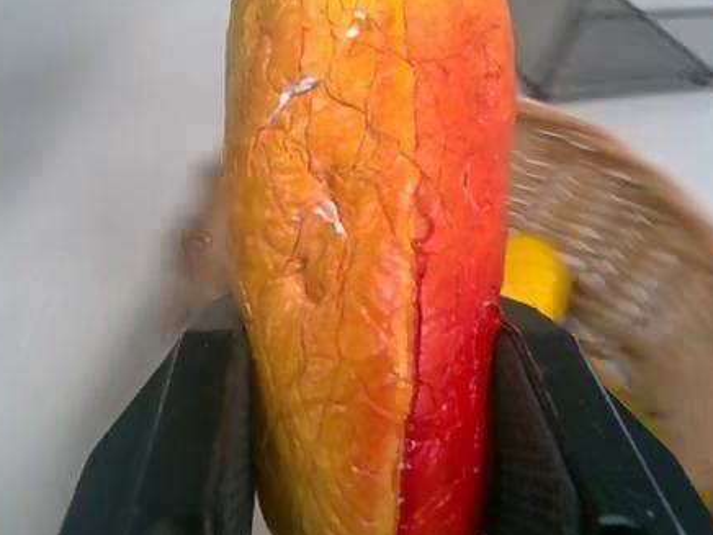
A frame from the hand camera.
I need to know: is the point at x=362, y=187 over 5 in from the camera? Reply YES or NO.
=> NO
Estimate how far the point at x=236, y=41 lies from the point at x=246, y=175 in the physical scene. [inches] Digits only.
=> 0.8
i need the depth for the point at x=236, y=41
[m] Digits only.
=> 0.082
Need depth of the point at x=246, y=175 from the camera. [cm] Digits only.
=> 7.6
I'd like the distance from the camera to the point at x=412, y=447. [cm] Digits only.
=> 6.7
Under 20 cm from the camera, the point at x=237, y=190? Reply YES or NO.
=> YES
